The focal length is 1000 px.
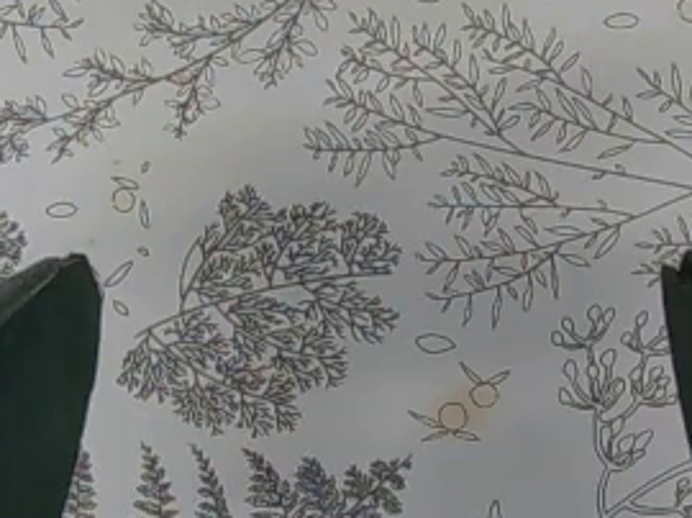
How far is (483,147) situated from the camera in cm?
23.8

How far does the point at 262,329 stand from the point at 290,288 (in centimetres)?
1.2

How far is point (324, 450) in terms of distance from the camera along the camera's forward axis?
245mm

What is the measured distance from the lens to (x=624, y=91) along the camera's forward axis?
9.15 inches

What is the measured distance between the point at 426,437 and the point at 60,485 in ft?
0.387

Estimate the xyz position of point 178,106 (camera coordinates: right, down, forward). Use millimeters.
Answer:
(-42, -38, 249)

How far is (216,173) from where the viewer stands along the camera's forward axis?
24.8cm

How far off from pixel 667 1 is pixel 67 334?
0.163 m

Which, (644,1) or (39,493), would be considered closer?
(39,493)

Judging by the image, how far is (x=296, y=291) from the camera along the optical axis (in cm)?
24.5

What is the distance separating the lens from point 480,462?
23.9 cm

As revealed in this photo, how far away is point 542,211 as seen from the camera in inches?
9.28

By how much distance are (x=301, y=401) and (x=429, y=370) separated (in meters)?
0.032

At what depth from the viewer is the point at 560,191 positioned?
23.5 cm

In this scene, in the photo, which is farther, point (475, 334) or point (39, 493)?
point (475, 334)

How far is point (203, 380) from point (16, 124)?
0.081 meters

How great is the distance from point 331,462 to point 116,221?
0.079 m

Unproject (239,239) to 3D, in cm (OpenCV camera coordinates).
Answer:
(-2.6, -0.5, 24.7)

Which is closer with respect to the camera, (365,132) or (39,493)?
(39,493)

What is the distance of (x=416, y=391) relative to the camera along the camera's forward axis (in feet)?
0.791

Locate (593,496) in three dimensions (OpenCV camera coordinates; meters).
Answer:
(0.058, 0.055, 0.235)
